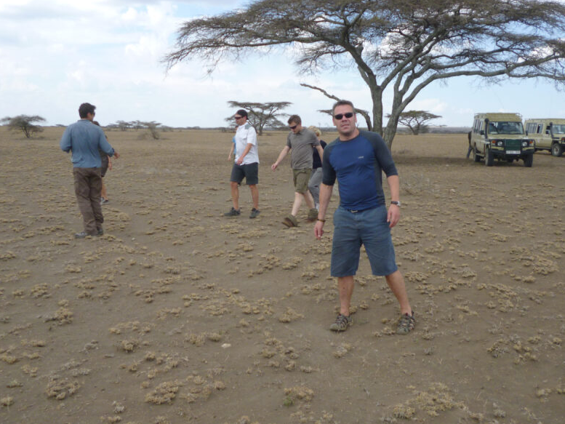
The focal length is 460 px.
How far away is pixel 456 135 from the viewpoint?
215ft

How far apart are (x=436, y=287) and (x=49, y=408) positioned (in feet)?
12.0

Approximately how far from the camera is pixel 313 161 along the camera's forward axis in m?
7.34

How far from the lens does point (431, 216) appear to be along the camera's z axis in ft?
26.6

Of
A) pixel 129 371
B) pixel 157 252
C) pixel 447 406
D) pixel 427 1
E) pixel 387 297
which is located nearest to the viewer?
pixel 447 406

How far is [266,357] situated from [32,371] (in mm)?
1666

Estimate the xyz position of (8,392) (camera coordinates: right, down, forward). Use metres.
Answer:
(-1.82, 1.20, 3.24)

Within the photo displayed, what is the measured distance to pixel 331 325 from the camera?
4075mm

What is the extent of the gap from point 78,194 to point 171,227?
1478 millimetres

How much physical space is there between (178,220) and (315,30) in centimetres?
1196

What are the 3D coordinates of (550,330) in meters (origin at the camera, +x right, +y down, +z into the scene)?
(2.34, 1.03, 3.88)

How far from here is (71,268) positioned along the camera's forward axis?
552cm

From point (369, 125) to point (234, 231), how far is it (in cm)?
1041

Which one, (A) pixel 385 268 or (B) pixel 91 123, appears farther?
(B) pixel 91 123

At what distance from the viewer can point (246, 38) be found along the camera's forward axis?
671 inches

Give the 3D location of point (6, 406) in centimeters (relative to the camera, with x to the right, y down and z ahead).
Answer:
(-174, 124, 309)

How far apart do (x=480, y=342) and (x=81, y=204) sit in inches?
215

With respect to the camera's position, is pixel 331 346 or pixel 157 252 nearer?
pixel 331 346

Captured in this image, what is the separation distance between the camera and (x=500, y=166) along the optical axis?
57.0 feet

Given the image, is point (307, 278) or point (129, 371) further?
point (307, 278)

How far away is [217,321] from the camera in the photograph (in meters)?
4.26

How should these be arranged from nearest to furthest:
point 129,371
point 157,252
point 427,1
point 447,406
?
point 447,406 → point 129,371 → point 157,252 → point 427,1

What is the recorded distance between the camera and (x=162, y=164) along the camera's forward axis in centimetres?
1640
